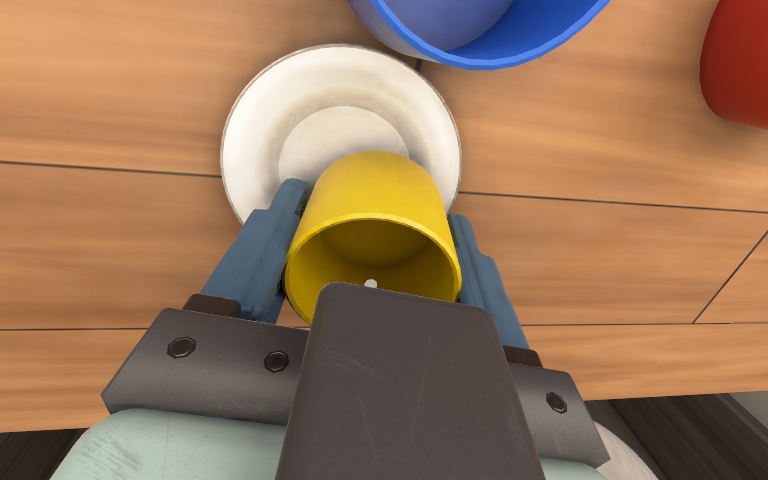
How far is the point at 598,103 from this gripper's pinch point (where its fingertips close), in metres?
0.125

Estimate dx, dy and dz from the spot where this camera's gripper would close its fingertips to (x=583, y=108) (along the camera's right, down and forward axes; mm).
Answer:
(103, -56, 5)

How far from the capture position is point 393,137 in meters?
0.153

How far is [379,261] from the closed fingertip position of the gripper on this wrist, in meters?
0.022

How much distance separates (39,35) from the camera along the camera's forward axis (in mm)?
122

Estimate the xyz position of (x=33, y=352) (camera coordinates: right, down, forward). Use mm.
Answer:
(-209, 67, 196)

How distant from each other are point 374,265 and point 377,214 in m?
0.075

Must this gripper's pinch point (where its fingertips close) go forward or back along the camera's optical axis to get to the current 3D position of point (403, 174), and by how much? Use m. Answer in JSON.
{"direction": "back", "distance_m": 0.035}

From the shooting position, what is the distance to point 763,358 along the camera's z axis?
1.022ft

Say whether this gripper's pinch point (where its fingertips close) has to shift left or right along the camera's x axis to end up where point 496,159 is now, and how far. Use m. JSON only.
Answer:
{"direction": "right", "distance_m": 0.063}

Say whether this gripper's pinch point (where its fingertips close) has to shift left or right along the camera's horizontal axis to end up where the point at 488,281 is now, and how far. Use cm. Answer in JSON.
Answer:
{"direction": "right", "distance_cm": 4.2}

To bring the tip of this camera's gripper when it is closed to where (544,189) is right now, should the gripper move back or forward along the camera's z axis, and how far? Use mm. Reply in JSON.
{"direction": "forward", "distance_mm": 26}

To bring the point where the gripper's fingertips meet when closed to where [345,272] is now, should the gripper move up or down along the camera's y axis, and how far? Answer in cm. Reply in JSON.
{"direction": "down", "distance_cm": 2.4}

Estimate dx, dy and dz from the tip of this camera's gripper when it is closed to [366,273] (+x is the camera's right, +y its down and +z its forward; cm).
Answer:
(-0.4, 2.5, 0.6)

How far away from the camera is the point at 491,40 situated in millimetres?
122

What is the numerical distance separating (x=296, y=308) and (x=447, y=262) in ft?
0.194

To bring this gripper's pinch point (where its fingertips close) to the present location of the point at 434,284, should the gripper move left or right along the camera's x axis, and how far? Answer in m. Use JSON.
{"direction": "right", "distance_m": 0.026}

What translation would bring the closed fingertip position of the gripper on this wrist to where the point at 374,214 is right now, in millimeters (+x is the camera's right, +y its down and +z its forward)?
(2, 1, -61)

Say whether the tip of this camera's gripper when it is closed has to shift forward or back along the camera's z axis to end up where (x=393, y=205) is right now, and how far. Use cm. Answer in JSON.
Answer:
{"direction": "back", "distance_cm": 5.6}
